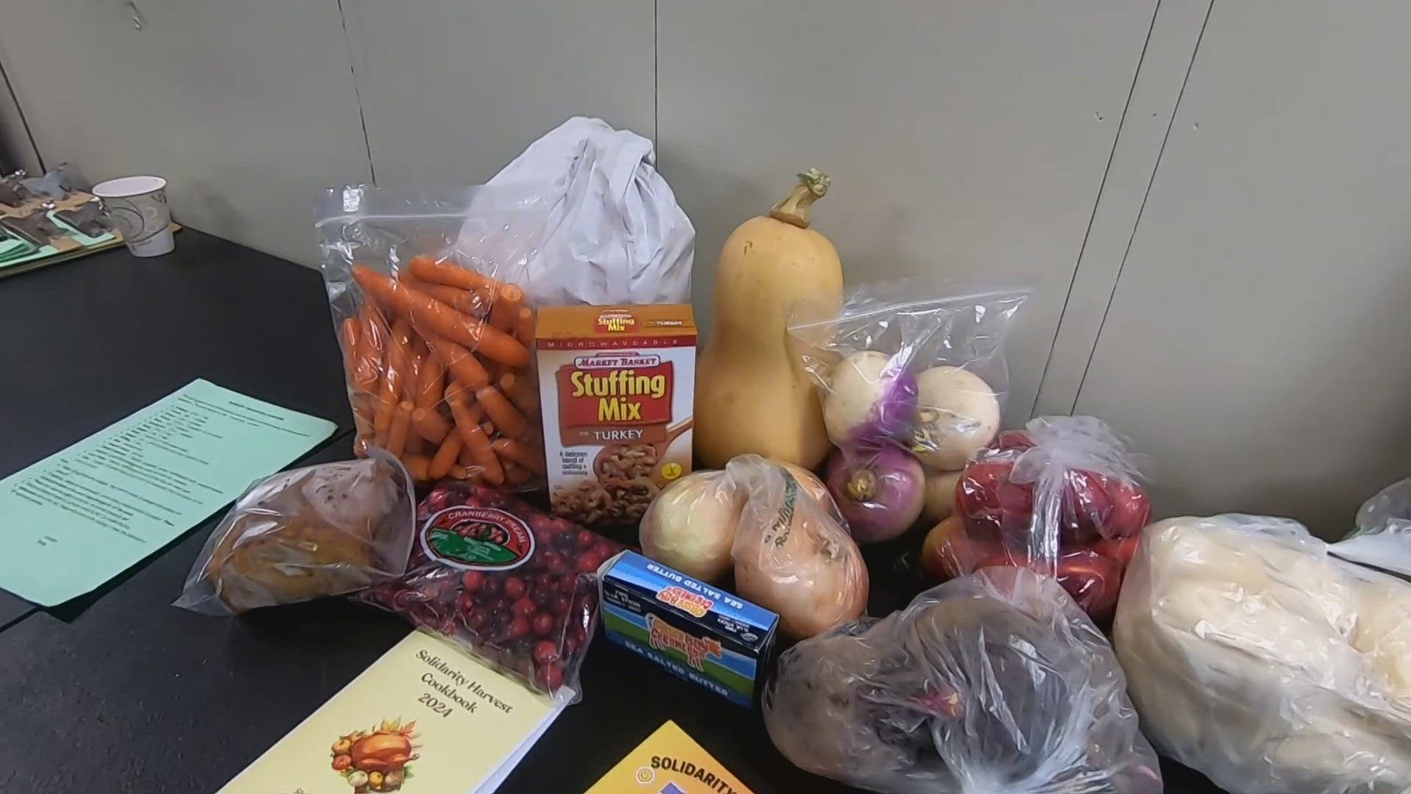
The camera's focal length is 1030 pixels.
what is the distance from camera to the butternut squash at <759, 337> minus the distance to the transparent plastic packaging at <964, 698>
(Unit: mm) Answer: by 244 mm
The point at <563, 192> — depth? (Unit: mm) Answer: Looks like 932 mm.
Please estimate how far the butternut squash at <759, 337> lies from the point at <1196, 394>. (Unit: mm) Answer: Best guess: 365 mm.
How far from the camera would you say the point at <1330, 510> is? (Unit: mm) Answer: 833 mm or so.
